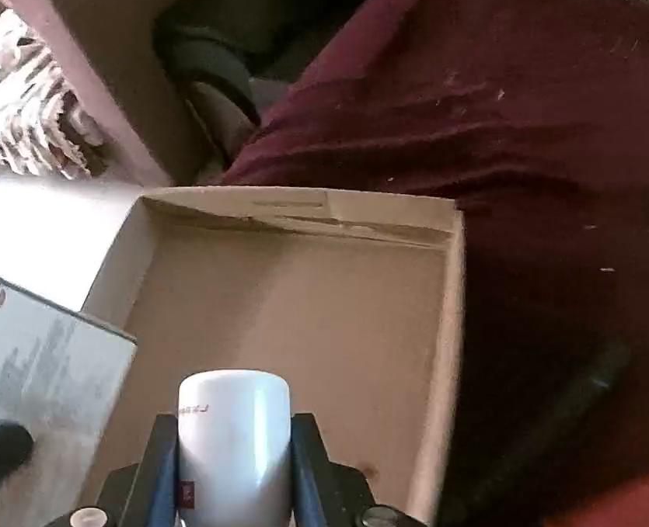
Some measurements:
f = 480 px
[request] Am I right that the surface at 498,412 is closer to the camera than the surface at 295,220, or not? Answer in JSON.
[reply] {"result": true}
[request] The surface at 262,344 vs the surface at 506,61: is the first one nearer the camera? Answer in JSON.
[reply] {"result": true}
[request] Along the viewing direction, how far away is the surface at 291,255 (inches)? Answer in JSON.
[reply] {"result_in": 11.7}
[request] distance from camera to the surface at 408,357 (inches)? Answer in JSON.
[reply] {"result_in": 9.8}
